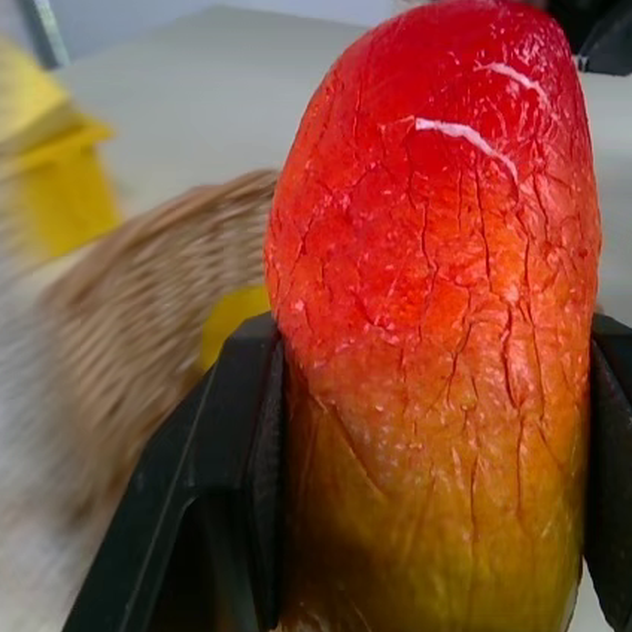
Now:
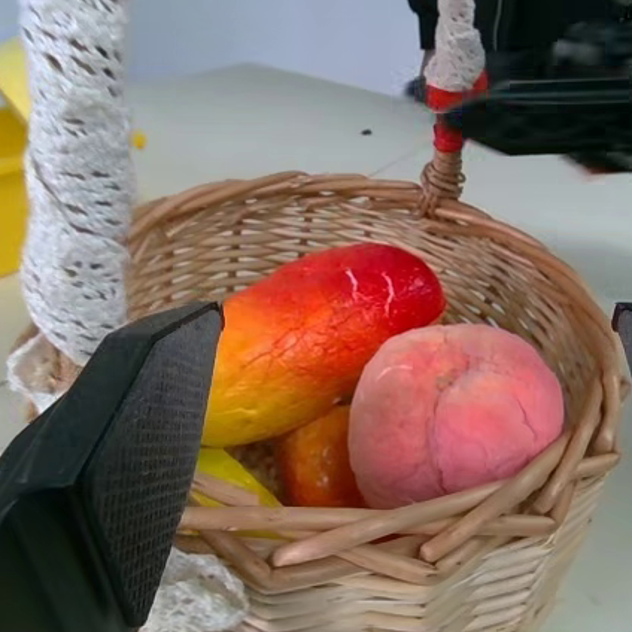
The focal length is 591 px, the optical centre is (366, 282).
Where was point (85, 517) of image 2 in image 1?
on the gripper
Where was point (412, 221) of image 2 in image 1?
hidden
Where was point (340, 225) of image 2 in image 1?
hidden
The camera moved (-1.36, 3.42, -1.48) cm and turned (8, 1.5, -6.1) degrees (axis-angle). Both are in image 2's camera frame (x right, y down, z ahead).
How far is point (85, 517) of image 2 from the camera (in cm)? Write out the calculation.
Match in image 1: it moves with the camera, so can't triangulate
Depth by eye: about 5.9 cm
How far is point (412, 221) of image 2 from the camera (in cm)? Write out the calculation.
Match in image 1: hidden, so can't triangulate
Depth by eye: about 28.1 cm
